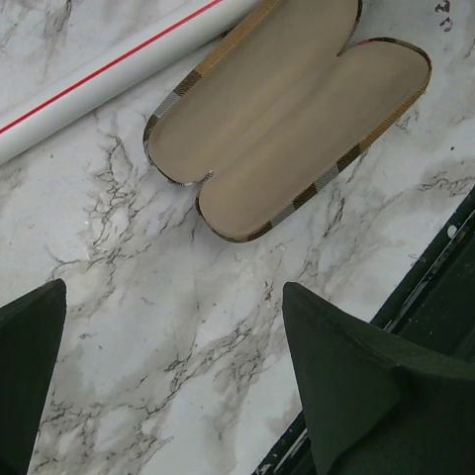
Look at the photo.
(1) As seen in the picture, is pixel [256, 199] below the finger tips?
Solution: No.
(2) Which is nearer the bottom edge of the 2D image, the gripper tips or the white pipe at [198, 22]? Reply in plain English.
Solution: The gripper tips are closer to the bottom edge than the white pipe at [198, 22].
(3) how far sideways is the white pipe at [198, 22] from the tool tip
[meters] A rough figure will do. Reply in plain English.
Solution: The lateral shift required before the jaws line up with the white pipe at [198, 22] is 0.01 m to the right.
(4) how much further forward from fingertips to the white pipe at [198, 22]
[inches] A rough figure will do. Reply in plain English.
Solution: Along the gripper's pointing direction, the white pipe at [198, 22] lies ahead of the fingertips by 6 in.
